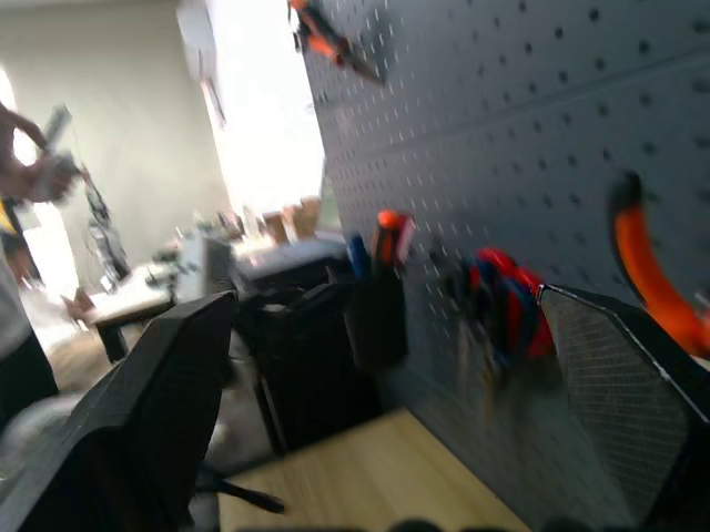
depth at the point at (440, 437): 56 cm
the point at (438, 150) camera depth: 39 cm
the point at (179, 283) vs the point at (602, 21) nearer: the point at (602, 21)
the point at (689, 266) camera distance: 21 cm
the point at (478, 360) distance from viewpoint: 42 cm
